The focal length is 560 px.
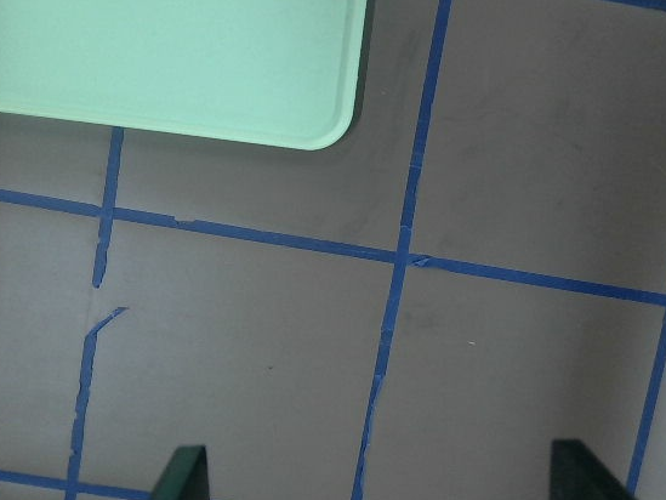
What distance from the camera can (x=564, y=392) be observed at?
485 mm

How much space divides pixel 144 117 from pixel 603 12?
14.95 inches

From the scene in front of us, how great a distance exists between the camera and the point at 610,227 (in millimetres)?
473

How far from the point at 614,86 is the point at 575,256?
14.3cm

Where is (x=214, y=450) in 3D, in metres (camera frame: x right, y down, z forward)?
(-0.102, 0.172, 0.481)

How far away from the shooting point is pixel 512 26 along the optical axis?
0.455 m

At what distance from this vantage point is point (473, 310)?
47.6cm

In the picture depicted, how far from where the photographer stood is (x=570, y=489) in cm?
13.3

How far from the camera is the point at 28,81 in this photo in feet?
1.467

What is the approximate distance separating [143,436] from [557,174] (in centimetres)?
41.2

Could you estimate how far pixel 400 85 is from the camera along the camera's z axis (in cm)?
45.7

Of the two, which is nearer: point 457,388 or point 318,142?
point 318,142

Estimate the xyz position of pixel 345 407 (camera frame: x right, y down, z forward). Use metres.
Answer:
(0.010, 0.134, 0.481)

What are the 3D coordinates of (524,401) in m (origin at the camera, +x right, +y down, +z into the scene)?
(0.165, 0.130, 0.485)

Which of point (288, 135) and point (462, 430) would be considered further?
point (462, 430)

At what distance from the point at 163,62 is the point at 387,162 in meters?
0.196

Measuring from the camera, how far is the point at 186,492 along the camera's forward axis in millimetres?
124

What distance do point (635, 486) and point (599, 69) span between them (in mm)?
362

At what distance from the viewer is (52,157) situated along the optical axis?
0.455 metres

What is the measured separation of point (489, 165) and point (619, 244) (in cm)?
13.0
